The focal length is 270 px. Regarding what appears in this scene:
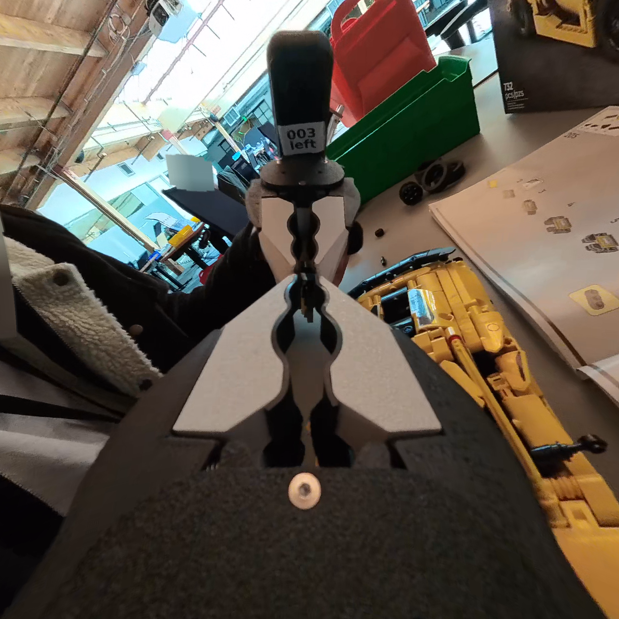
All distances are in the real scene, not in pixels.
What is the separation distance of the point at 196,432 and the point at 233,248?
1.047 feet

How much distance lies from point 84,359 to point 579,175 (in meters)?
0.52

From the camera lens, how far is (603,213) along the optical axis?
0.21 metres

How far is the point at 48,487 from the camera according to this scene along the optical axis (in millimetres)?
222

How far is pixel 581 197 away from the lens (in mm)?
231

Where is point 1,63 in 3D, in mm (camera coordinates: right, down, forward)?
(-3633, -2909, 3124)

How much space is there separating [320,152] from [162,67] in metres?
6.30

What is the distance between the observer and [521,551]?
46 mm

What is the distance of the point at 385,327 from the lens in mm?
96

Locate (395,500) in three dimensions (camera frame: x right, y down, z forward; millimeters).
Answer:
(15, 34, 49)

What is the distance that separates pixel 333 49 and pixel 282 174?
87.5 centimetres

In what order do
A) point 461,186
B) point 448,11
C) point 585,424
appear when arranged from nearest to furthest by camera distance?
point 585,424 → point 461,186 → point 448,11

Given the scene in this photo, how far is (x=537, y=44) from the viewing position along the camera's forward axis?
313mm

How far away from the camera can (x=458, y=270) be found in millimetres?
207

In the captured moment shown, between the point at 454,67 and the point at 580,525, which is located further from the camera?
the point at 454,67

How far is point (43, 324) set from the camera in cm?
26.5

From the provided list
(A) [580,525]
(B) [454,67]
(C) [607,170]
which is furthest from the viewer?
(B) [454,67]

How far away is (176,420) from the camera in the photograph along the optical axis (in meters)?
0.07

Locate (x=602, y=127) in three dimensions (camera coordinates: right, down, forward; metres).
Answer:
(0.295, -0.184, 0.268)

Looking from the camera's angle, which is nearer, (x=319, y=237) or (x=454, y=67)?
(x=319, y=237)

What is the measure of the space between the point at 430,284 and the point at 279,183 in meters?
0.14

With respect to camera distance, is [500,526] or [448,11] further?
[448,11]

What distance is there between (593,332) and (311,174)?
220 millimetres
